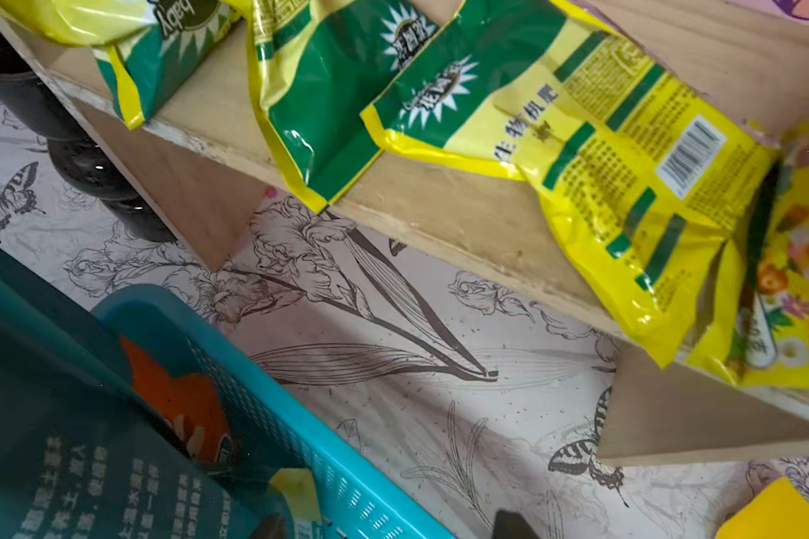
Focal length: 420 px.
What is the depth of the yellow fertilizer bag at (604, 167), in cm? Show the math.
Physical size ≈ 14.1 cm
Endpoints: (435, 36), (716, 255)
Size in the image = sqrt((716 - 435)^2 + (255 - 36)^2) = 356 px
Distance = focal length * physical size / size in the image = 420 * 14.1 / 356 = 16.6 cm
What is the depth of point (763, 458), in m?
0.20
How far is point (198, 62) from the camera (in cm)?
19.6
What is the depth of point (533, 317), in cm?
39.0
